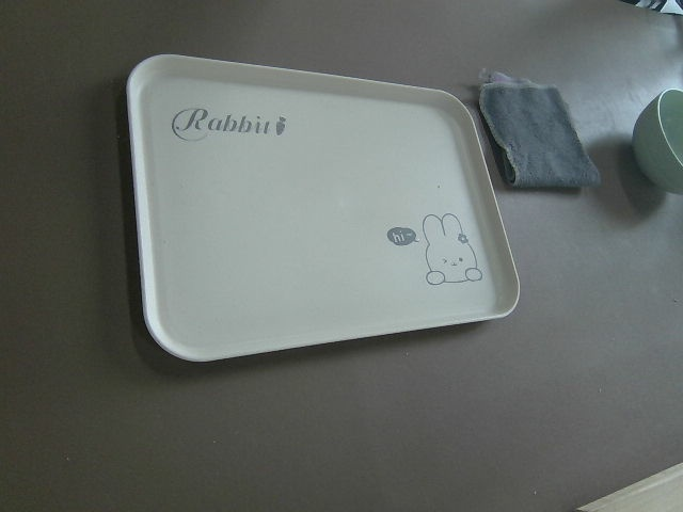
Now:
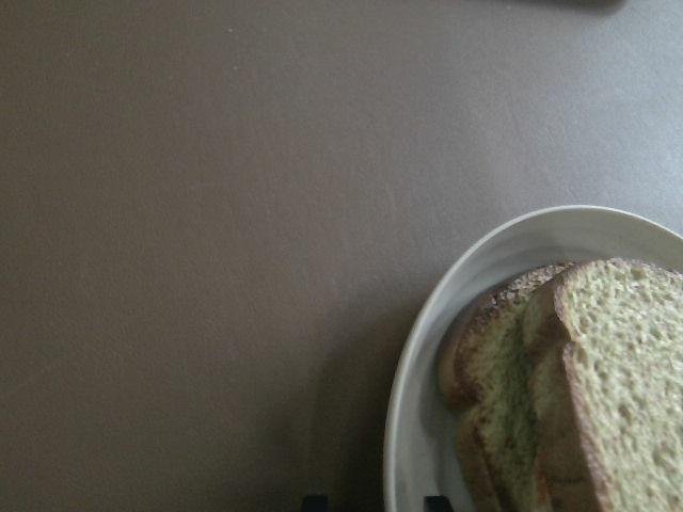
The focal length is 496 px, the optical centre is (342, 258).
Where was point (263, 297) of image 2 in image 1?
out of view
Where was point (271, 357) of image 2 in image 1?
out of view
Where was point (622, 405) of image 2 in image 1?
out of view
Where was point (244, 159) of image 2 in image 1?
out of view
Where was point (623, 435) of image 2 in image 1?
out of view
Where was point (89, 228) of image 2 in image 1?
out of view
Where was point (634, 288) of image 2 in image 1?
out of view
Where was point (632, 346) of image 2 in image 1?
out of view
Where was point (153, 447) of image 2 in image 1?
out of view
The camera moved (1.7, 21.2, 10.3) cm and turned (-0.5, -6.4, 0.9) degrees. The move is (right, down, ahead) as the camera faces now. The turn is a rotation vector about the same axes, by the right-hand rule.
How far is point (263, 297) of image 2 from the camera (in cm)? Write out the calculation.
Same point in image 1: out of view, so can't triangulate
Depth ≈ 17.2 cm
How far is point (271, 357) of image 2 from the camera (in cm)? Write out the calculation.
Same point in image 1: out of view, so can't triangulate
Depth ≈ 16.7 cm
